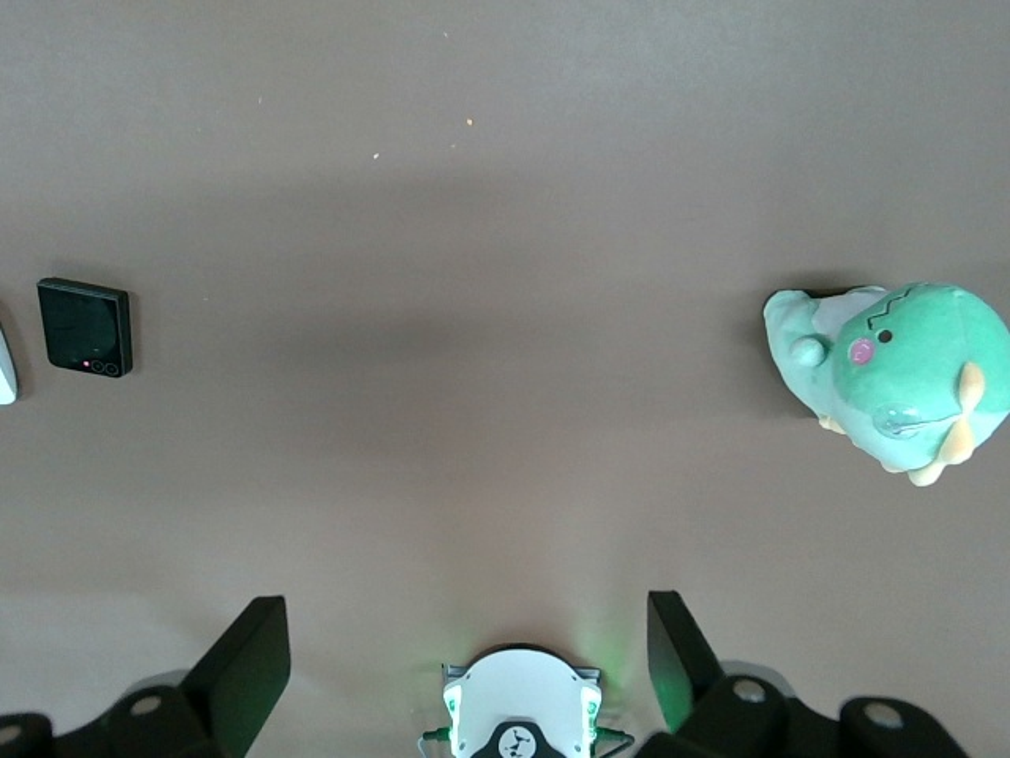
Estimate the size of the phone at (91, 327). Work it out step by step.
Actual size ≈ 7.7 cm
Endpoints: (43, 327), (130, 327)
Size in the image = 130 − 43 = 87 px
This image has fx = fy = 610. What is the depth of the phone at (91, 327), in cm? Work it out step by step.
Depth = focal length × actual size ÷ size in the image = 610 × 7.7 ÷ 87 = 54.0 cm
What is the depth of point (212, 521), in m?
0.655
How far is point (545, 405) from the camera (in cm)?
57.7
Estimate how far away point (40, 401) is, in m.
0.602
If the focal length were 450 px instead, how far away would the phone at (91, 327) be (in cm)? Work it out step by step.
Depth = focal length × actual size ÷ size in the image = 450 × 7.7 ÷ 87 = 39.8 cm
